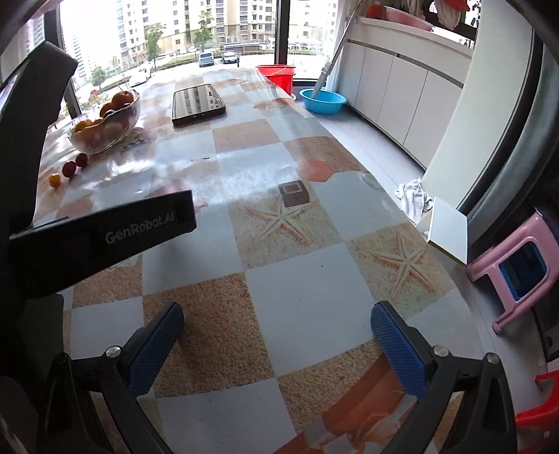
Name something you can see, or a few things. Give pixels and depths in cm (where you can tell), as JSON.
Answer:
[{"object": "glass bowl", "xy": [126, 124]}, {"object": "red bucket", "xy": [276, 75], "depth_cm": 128.7}, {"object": "pink stool", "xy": [517, 269]}, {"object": "blue basin", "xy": [323, 101]}, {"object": "phone", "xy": [198, 104], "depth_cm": 27.4}]

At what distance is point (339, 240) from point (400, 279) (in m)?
0.048

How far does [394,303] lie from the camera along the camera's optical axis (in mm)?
112

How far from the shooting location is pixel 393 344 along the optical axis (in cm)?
7.8

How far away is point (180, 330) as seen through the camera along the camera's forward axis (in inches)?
3.88

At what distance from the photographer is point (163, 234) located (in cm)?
8.1

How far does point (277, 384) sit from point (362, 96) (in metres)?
1.781

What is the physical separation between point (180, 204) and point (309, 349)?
0.304 feet

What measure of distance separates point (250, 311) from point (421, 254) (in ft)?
0.391

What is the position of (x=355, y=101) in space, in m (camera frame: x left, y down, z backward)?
(-0.592, -0.992, -1.473)

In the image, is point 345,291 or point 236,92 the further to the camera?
point 236,92

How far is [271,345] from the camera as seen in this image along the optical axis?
10.0 centimetres

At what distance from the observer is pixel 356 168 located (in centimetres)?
18.8

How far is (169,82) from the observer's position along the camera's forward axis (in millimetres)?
415

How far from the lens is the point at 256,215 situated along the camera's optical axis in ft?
0.505

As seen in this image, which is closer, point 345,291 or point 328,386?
point 328,386

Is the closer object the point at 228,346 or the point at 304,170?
the point at 228,346

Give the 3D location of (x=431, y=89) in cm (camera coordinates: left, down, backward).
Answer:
(-81.3, -75.5, -81.1)
